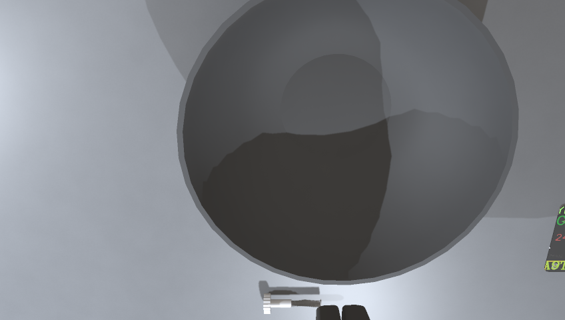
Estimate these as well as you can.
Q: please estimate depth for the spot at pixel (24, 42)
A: 297 millimeters
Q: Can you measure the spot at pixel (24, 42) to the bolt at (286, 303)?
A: 241 millimeters
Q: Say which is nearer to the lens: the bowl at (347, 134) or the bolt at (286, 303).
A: The bowl
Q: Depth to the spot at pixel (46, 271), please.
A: 365 millimeters
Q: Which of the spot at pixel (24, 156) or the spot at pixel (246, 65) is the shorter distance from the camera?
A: The spot at pixel (246, 65)
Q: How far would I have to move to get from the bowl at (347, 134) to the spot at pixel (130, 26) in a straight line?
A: 144 millimeters
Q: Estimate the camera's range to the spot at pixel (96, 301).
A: 375 millimeters
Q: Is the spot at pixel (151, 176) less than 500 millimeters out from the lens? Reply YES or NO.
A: YES
